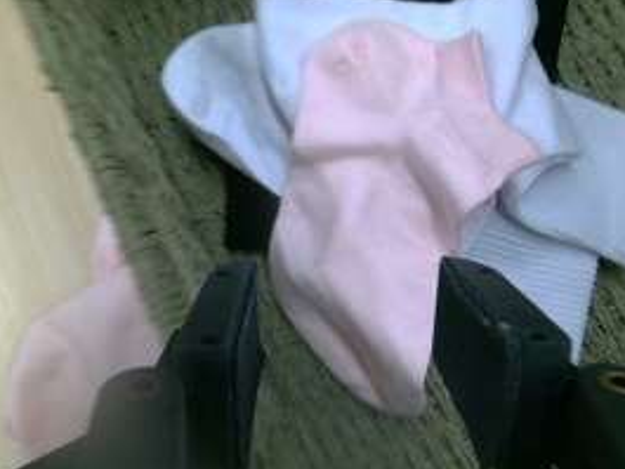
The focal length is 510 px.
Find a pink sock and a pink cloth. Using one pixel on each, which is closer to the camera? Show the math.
Pink sock: pixel (409, 152), depth ≈ 19.7 cm
Pink cloth: pixel (93, 338), depth ≈ 22.6 cm
Comparison: 19.7 < 22.6
Closer to the camera: pink sock
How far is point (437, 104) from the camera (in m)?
0.203
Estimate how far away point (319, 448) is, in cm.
22.8
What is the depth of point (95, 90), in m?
0.157
